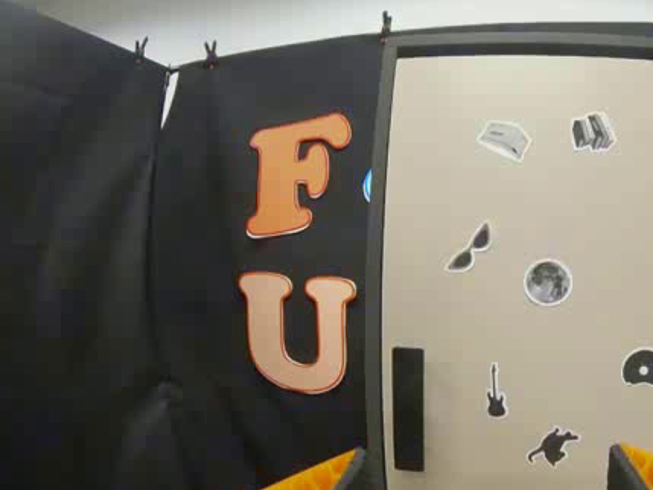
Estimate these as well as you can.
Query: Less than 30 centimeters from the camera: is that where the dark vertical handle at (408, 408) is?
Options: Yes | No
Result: No
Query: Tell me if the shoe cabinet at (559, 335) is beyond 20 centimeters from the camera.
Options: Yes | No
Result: Yes
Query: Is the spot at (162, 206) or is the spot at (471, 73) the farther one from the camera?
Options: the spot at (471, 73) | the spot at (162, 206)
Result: the spot at (162, 206)
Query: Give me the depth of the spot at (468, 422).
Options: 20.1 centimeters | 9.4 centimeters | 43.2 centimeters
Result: 43.2 centimeters
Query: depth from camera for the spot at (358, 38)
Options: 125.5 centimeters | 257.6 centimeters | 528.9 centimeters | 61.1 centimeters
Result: 125.5 centimeters
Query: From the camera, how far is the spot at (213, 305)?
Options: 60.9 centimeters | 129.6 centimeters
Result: 129.6 centimeters
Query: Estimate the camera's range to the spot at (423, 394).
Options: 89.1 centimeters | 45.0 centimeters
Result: 45.0 centimeters
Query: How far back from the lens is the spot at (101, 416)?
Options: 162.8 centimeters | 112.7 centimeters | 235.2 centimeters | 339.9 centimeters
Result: 112.7 centimeters
